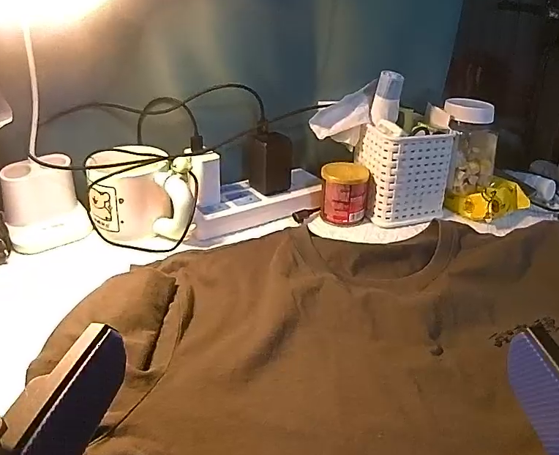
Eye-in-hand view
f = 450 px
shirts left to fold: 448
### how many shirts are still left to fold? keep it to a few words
448 shirts

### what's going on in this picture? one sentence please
a brown t-shirt is laid out on a white table in front of two gripper jaws, with a mug, chargers, a basket and some containers along the back.

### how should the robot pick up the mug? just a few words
by the handle, clearing the cable first

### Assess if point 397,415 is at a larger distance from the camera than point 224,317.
Nope.

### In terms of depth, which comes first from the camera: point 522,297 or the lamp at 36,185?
Point 522,297.

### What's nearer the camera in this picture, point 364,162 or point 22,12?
Point 22,12.

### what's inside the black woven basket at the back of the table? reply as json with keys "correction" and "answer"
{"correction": "the basket is white, not black", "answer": "a white bottle or tube and some crumpled white plastic or tissue, among other things"}

